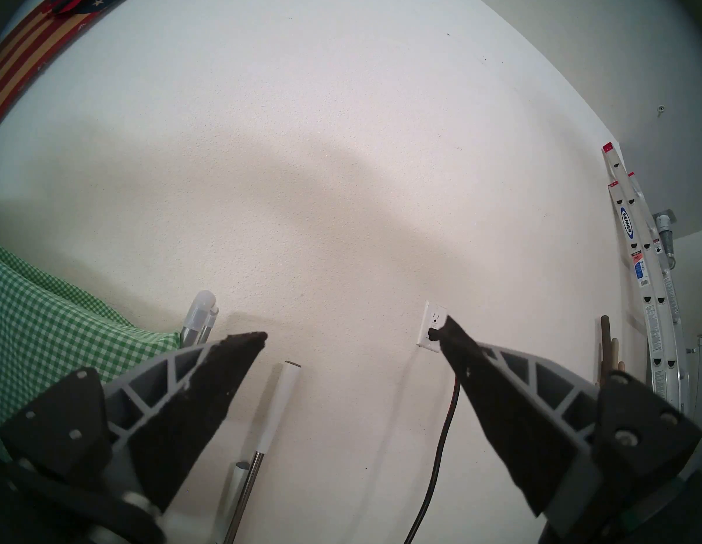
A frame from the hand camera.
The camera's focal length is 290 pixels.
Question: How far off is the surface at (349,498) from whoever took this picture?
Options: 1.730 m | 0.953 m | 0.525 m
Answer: 0.525 m

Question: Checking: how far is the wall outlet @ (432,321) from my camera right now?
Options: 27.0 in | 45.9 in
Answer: 27.0 in

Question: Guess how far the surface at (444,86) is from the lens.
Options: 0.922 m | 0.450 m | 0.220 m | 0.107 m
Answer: 0.922 m

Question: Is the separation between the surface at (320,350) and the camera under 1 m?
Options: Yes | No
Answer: Yes

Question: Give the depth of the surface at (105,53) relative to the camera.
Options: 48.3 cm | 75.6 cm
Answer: 48.3 cm

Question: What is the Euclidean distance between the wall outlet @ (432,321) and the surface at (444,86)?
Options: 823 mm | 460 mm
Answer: 823 mm

